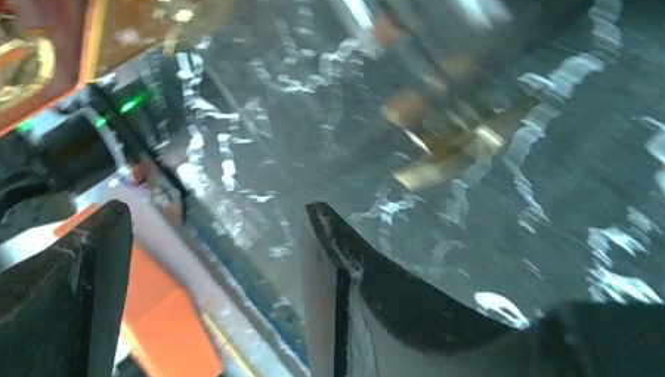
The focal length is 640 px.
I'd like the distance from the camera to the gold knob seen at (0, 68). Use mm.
The camera is separated from the gold knob seen at (0, 68) by 151 millimeters.
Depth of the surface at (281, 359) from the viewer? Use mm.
Measured from the camera, the surface at (281, 359) is 562 millimeters away.
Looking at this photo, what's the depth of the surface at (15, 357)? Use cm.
Looking through the camera, the surface at (15, 357) is about 7.0 centimeters away.
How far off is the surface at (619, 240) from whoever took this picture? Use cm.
The camera is separated from the surface at (619, 240) by 19.9 centimeters.
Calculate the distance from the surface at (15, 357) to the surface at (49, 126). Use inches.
Between the surface at (15, 357) and the surface at (49, 126), the distance is 19.4 inches.
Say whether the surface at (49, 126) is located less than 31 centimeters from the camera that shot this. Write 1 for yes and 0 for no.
0
